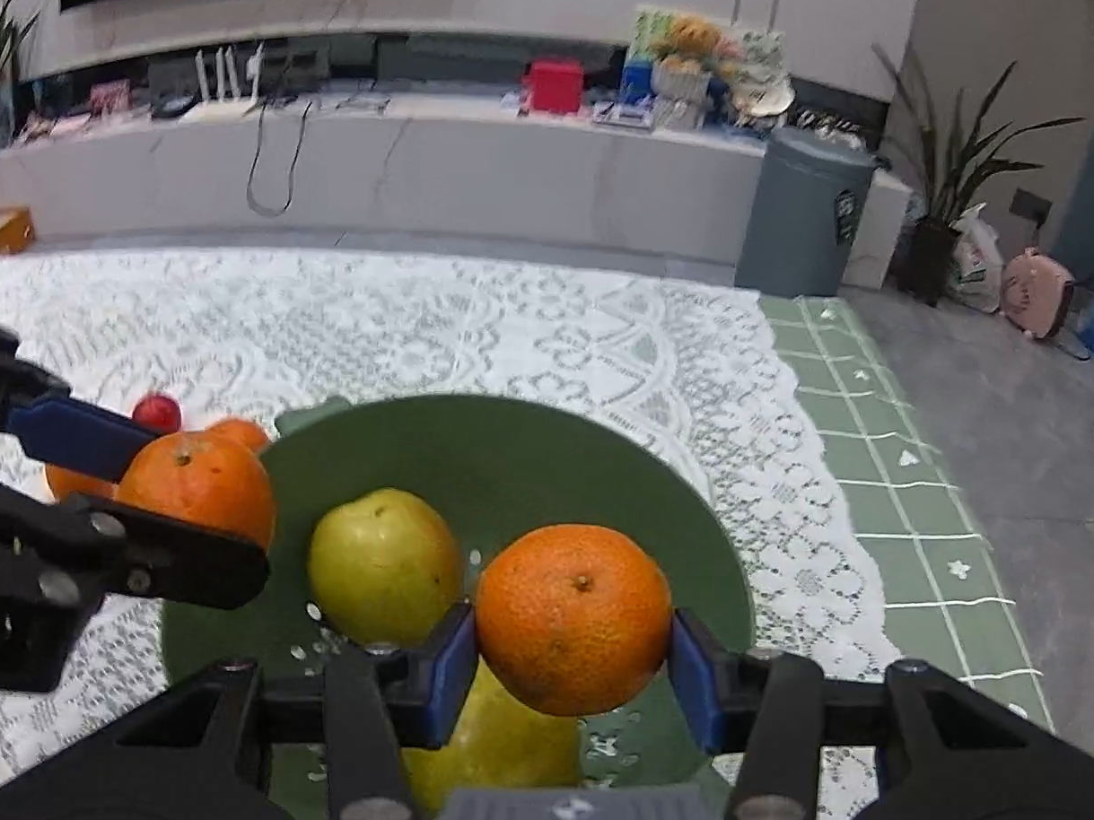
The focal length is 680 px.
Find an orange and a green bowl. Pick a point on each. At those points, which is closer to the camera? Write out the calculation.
Orange: at (573, 605), depth ≈ 13.5 cm
Green bowl: at (503, 467), depth ≈ 29.5 cm
Compare the depths: 13.5 < 29.5
Closer to the camera: orange
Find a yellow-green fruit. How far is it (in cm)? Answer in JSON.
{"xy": [383, 561], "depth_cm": 24.5}
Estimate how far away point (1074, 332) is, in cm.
177.3
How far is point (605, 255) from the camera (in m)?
1.604
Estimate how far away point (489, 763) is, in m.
0.190
